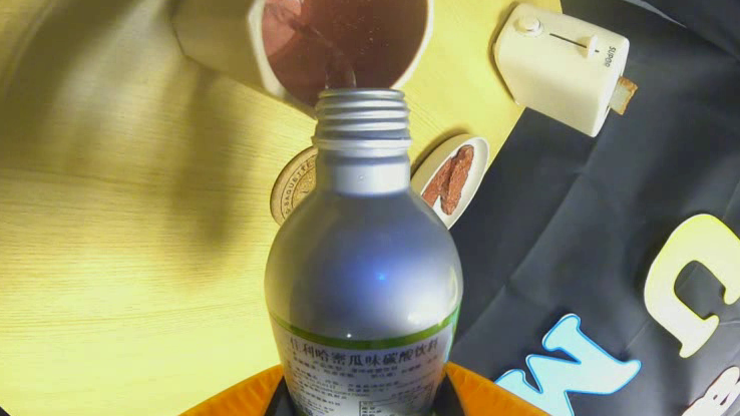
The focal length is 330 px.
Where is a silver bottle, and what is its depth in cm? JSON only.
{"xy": [363, 282], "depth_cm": 7.8}
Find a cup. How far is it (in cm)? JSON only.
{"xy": [305, 21], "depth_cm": 15.0}
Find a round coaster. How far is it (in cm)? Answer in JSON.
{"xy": [297, 181], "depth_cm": 25.7}
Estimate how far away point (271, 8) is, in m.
0.14
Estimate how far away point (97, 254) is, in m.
0.16
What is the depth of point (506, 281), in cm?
65.7
